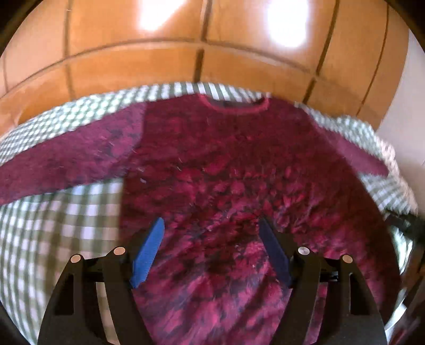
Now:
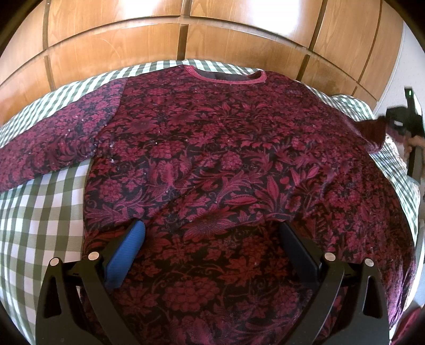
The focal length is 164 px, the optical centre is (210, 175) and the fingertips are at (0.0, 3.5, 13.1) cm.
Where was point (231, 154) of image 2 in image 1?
[237, 181]
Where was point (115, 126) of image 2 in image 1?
[142, 152]
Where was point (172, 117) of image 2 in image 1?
[189, 148]
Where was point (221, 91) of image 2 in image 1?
[229, 122]
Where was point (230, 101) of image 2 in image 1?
[236, 131]
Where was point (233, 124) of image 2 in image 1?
[238, 154]
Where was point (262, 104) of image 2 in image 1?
[264, 133]
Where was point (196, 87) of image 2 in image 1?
[207, 117]
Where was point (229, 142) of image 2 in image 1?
[235, 171]
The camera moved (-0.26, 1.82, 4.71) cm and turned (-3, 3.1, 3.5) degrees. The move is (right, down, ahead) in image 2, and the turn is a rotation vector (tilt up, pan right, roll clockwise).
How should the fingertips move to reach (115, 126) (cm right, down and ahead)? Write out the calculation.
Same point in image 1: (142, 152)
Lens distortion: too large to triangulate
Depth ≈ 14.4 cm
Right of the camera ≈ -9.8 cm
Down from the camera ≈ -5.1 cm
Offset = (right, down, depth) − fingertips = (-9.8, -5.1, 14.4) − (0.0, 3.5, 13.1) = (-9.8, -8.6, 1.3) cm
Would the fingertips close on that exact spot? no
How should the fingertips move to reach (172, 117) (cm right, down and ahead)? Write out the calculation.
Same point in image 1: (189, 148)
Lens distortion: too large to triangulate
Depth ≈ 16.4 cm
Right of the camera ≈ -4.0 cm
Down from the camera ≈ -6.2 cm
Offset = (right, down, depth) − fingertips = (-4.0, -6.2, 16.4) − (0.0, 3.5, 13.1) = (-4.0, -9.7, 3.3) cm
Would the fingertips close on that exact spot? no
